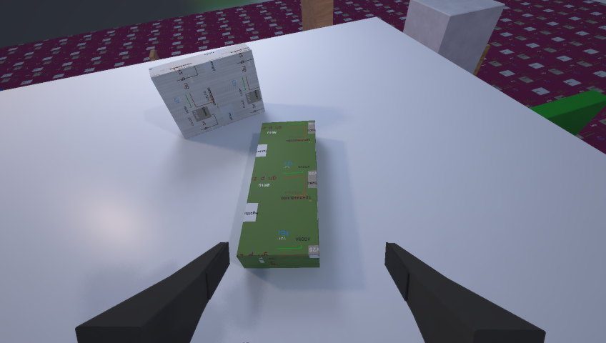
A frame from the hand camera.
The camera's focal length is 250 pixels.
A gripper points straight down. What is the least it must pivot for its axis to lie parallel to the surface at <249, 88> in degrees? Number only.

0

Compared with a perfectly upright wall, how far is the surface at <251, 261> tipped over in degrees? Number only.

0

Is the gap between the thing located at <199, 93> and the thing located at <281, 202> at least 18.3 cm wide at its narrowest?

no

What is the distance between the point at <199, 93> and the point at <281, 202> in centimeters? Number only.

27.3

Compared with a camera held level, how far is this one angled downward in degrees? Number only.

49

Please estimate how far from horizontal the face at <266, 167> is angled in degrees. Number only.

0

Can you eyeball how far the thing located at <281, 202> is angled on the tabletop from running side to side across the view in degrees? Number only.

89

